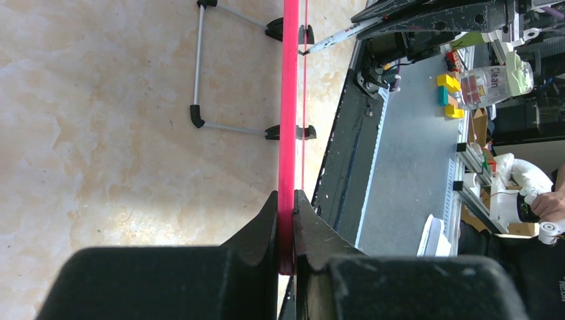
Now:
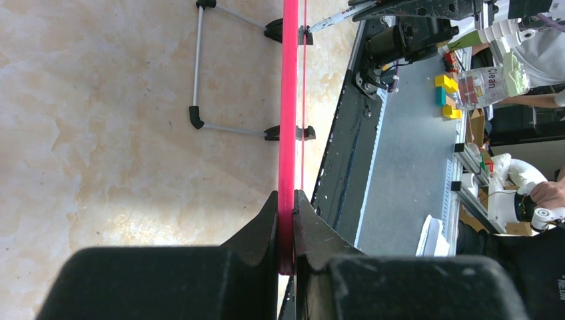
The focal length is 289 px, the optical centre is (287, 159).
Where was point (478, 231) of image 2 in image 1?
[480, 231]
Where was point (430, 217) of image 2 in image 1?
[431, 216]
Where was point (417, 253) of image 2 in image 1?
[418, 253]
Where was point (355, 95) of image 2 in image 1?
[356, 94]
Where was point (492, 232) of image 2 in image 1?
[494, 232]
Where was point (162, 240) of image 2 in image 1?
[163, 238]
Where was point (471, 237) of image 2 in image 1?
[473, 237]
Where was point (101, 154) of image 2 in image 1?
[102, 152]
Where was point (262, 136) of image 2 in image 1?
[263, 135]
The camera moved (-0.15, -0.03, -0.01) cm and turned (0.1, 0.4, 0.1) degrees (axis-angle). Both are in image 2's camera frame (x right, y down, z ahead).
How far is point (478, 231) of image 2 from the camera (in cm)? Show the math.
Match in image 1: (480, 231)
Lens distortion: small
With the camera's turn undone = (480, 231) rotated by (-0.1, -0.4, -0.1) degrees = (477, 231)
Disparity in x = 477 - 478 = -1 px, too small to triangulate
Estimated depth ≈ 94.8 cm
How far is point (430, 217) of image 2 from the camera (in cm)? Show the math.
Match in image 1: (431, 216)
Lens distortion: small
With the camera's turn undone = (431, 216) rotated by (-0.1, -0.4, -0.1) degrees = (429, 216)
Disparity in x = 429 - 430 = -1 px, too small to triangulate
Estimated depth ≈ 70.5 cm
